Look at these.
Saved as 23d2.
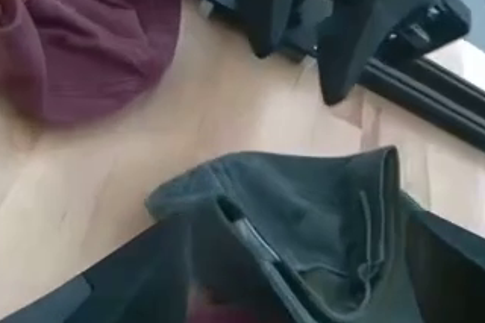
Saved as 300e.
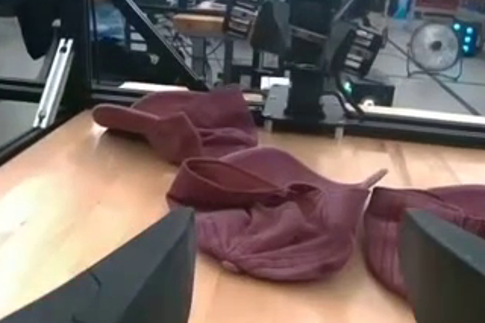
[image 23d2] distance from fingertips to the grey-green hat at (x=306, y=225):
23.2 centimeters
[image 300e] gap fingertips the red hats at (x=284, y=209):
36.4 centimeters
